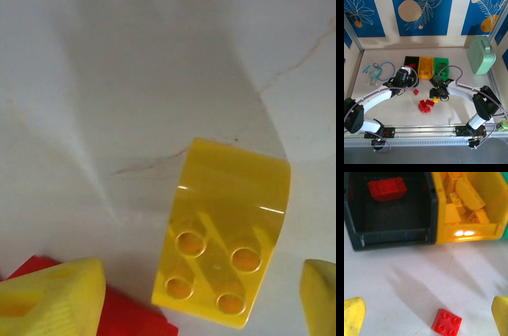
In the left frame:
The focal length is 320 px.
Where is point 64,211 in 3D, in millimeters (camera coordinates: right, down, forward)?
(-39, 16, 125)

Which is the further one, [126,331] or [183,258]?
[126,331]

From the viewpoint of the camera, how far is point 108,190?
118 mm

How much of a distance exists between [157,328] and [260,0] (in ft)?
0.385

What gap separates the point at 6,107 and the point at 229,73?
7.8cm

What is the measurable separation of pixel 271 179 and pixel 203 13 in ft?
0.172

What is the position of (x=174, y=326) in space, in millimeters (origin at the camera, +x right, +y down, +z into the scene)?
(3, 62, 126)

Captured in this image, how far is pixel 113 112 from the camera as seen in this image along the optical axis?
0.108 metres

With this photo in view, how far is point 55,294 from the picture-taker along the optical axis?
0.238 feet

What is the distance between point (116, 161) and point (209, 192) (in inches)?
1.55

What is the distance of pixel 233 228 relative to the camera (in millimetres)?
88

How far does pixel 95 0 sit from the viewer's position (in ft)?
0.320

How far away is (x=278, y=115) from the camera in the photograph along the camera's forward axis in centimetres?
9.5

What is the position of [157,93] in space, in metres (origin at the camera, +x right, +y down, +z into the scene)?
(-0.003, -0.024, 0.102)

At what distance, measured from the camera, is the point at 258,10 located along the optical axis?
0.287ft

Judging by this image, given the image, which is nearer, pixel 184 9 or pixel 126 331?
pixel 184 9

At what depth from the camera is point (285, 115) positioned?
95 millimetres

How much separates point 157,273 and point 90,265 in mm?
23

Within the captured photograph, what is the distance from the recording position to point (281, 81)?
92mm

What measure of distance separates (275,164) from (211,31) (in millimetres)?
45
